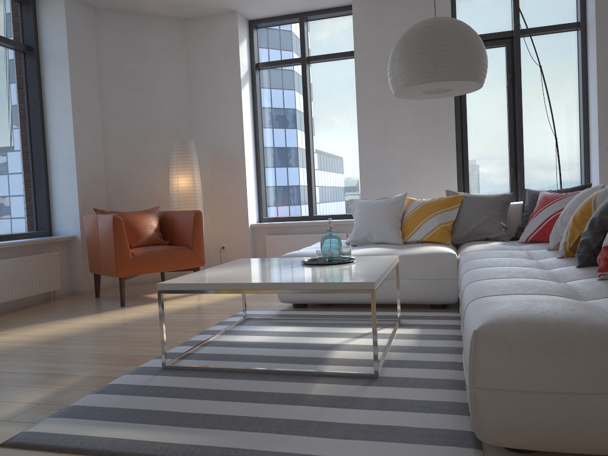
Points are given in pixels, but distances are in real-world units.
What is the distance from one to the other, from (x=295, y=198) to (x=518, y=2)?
125 inches

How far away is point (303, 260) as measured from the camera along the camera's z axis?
3.22m

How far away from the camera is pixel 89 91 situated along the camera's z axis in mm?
5483

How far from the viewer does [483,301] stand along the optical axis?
6.31 feet

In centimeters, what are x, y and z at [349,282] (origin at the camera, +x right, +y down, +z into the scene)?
(20, 25, 236)

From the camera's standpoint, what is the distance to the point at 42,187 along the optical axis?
17.4 feet

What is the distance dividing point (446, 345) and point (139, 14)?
16.3 ft

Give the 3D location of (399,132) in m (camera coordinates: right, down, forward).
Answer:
(1.00, -1.00, 5.50)

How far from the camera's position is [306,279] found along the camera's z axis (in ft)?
8.19

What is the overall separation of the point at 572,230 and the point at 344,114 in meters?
3.61

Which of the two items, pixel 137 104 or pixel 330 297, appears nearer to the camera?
pixel 330 297

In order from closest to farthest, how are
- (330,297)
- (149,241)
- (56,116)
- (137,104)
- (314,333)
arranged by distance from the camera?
1. (314,333)
2. (330,297)
3. (149,241)
4. (56,116)
5. (137,104)

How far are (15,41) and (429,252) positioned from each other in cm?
437

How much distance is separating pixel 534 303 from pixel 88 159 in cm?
485

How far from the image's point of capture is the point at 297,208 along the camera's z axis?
20.8ft

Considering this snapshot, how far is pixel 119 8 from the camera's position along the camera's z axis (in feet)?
18.6

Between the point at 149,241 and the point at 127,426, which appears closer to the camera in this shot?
the point at 127,426

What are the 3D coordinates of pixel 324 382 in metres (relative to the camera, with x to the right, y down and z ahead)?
(0.09, 0.68, 2.34)

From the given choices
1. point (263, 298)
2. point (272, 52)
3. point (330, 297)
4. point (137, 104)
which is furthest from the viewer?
point (272, 52)

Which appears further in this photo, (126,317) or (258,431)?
(126,317)

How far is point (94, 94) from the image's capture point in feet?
18.2

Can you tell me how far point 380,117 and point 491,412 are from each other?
4.34 m

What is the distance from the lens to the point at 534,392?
152 cm
